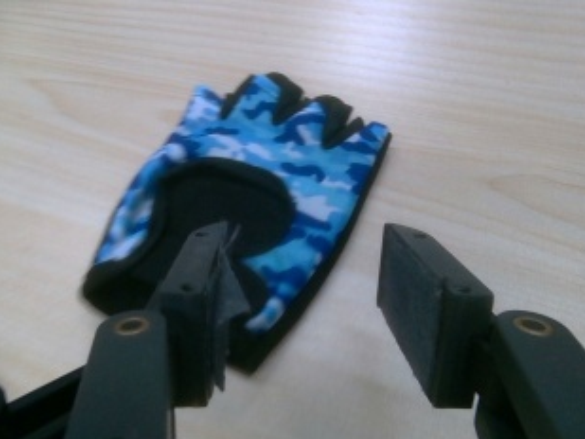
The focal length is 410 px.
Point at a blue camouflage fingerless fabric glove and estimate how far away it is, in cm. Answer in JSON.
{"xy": [264, 165], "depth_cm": 16.1}
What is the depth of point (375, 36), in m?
0.204
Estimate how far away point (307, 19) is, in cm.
21.6
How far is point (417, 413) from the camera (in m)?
0.125
